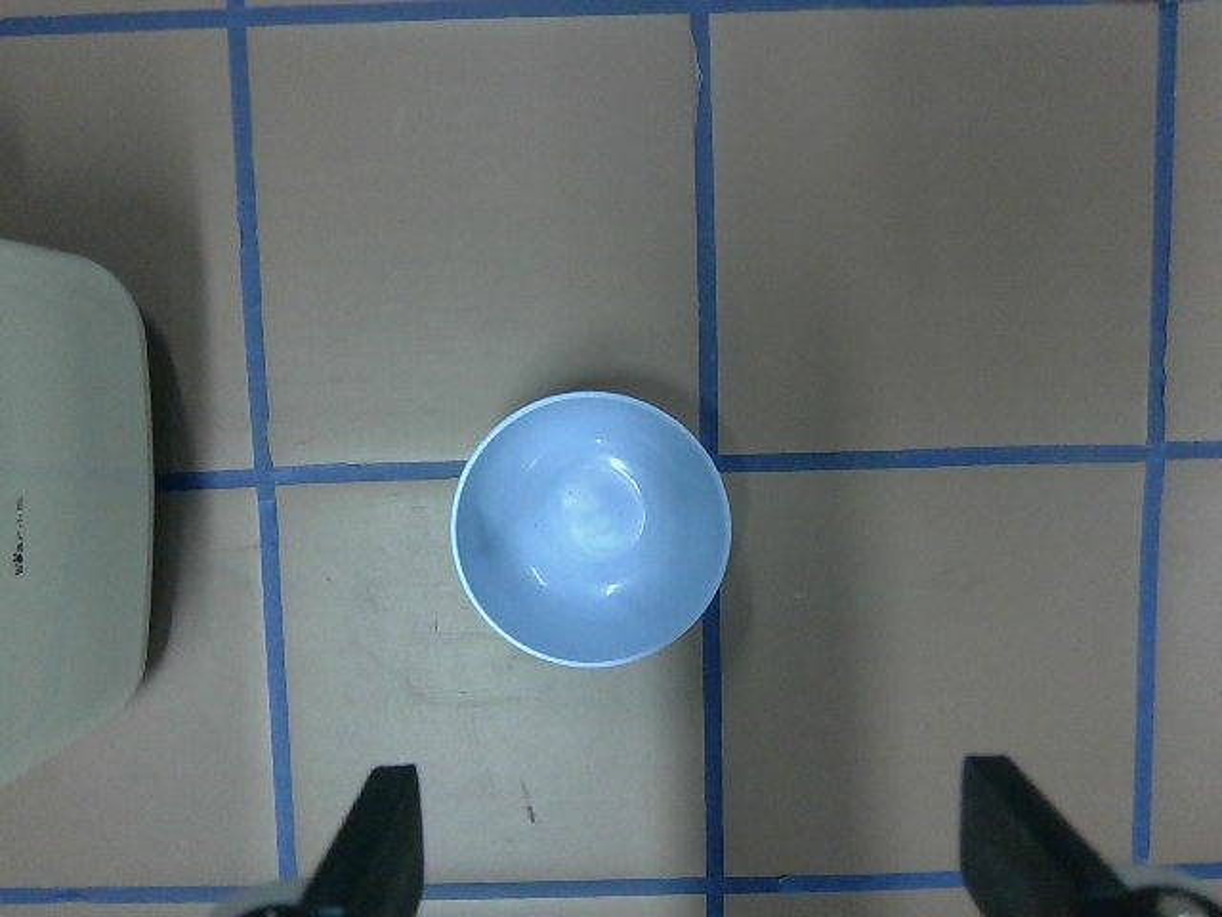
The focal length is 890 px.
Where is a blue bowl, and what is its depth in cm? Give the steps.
Pixel: (592, 507)
Endpoints: (451, 529), (730, 529)
Size in pixels = 730 - 451 = 279 px
Physical size ≈ 13.6 cm
Depth = focal length × physical size / size in pixels = 890 × 13.6 / 279 = 43.4 cm
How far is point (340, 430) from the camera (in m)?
0.48
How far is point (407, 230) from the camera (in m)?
0.47
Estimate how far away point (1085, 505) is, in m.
0.48
